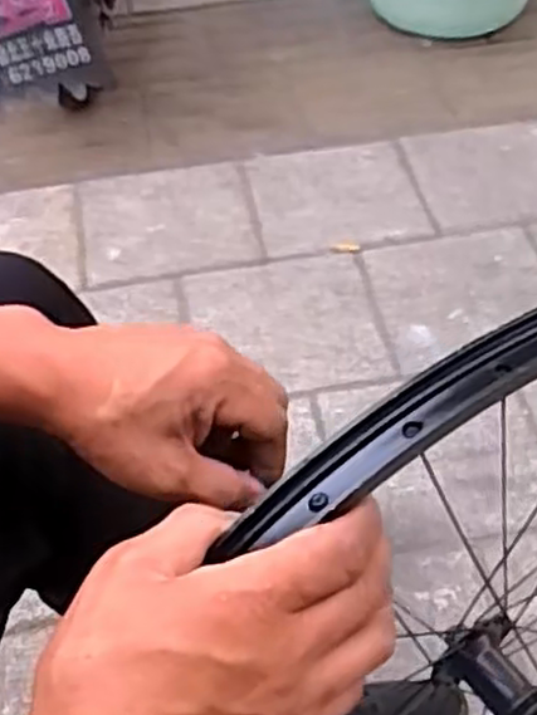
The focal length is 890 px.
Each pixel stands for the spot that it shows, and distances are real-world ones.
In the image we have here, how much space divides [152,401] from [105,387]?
0.024 meters

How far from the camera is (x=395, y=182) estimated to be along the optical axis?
1328 millimetres

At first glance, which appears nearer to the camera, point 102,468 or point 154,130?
point 102,468

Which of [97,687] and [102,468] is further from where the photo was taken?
[102,468]

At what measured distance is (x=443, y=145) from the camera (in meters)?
1.382

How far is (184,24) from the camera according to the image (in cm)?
166.2

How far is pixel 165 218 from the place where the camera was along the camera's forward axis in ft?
4.252

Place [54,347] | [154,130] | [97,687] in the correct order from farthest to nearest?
[154,130], [54,347], [97,687]

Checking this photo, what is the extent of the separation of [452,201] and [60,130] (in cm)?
60.6

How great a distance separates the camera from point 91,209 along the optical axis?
1339mm

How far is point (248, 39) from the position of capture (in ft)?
5.243

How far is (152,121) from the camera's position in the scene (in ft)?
4.778

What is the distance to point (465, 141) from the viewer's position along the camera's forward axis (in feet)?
4.561

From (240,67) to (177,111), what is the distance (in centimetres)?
14.7

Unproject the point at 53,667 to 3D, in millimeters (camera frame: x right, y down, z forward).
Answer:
(-75, 109, 309)

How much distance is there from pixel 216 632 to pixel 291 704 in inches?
1.72

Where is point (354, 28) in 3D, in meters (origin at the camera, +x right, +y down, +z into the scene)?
(0.153, -0.568, 1.620)

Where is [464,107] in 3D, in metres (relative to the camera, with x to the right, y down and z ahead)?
(0.307, -0.386, 1.419)

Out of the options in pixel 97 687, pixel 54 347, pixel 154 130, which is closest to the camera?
pixel 97 687

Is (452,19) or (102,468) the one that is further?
(452,19)

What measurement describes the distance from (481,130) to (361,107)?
0.190 m

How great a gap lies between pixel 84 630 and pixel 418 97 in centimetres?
127.4

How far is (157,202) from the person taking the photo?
132.2 centimetres
